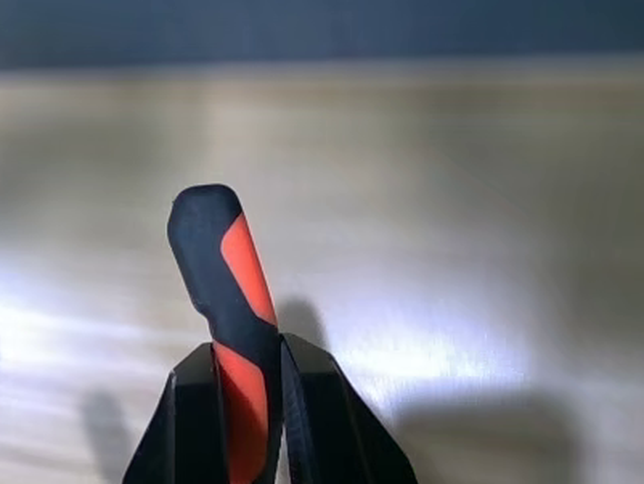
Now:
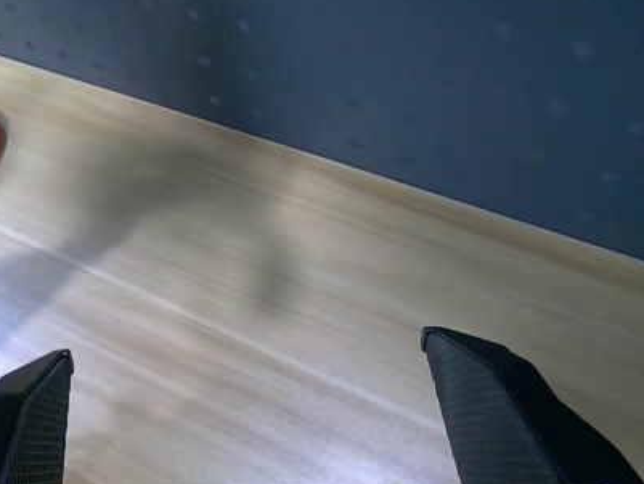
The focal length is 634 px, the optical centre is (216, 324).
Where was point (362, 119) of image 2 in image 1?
[267, 20]
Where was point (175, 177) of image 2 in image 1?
[74, 167]
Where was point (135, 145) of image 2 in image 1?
[13, 142]
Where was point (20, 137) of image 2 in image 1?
out of view
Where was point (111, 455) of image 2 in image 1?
out of view
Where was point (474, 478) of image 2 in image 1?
on the gripper
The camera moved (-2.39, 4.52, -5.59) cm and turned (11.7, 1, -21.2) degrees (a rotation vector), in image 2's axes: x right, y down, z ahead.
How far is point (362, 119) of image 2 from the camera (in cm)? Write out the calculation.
Same point in image 1: (267, 20)
Lens distortion: small
Without the rotation = (267, 20) rotated by (-11.7, -1, 21.2) degrees = (329, 198)
Shift in y = 198 - 119 = 79 px
Pixels from centre = 198 - 324 = -126 px
Depth = (focal length · move down - pixels from centre · move ahead) / shift = (634 · 4.52 - (-126) · (-5.59)) / 79 = (2865.68 - 704.34) / 79 = 2161.34 / 79 = 27.4 cm
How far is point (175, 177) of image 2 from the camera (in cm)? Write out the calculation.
Same point in image 1: (74, 167)
Lens distortion: small
Without the rotation = (74, 167) rotated by (-11.7, -1, 21.2) degrees = (109, 256)
Shift in y = 256 - 177 = 79 px
Pixels from centre = 256 - 324 = -68 px
Depth = (focal length · move down - pixels from centre · move ahead) / shift = (634 · 4.52 - (-68) · (-5.59)) / 79 = (2865.68 - 380.12) / 79 = 2485.56 / 79 = 31.5 cm
